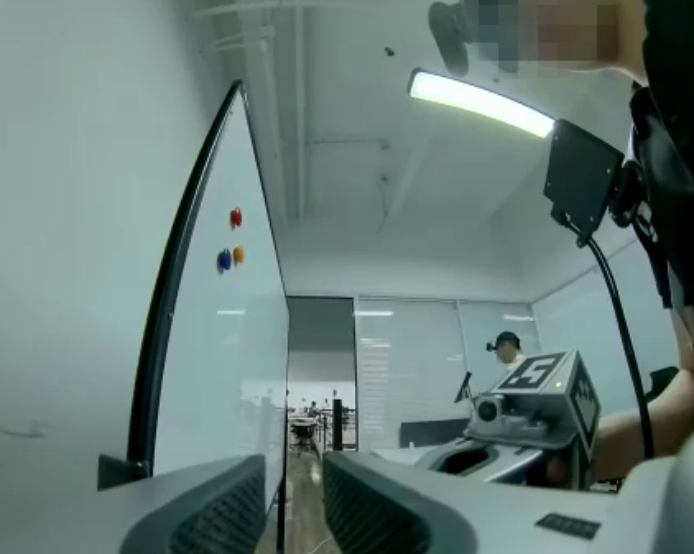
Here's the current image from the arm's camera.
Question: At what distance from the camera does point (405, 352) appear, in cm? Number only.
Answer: 258.5

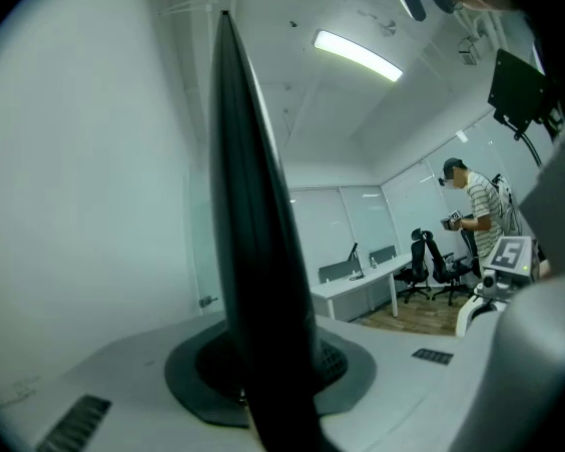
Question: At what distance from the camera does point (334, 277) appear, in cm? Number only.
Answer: 230.2

